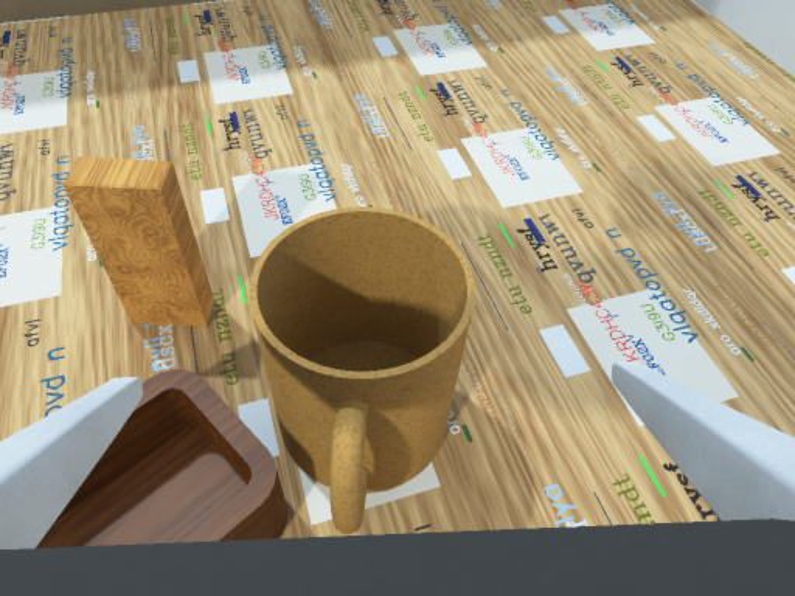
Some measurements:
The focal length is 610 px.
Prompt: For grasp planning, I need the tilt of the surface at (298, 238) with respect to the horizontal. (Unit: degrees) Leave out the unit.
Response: 89

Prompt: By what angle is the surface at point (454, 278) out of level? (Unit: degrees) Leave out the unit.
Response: 90

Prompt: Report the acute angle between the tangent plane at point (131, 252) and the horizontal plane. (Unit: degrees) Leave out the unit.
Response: 90

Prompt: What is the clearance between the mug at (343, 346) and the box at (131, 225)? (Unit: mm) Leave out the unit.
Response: 53

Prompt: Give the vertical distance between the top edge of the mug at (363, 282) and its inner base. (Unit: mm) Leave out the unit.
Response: 83

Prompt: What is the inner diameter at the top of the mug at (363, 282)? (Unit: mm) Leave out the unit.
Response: 71

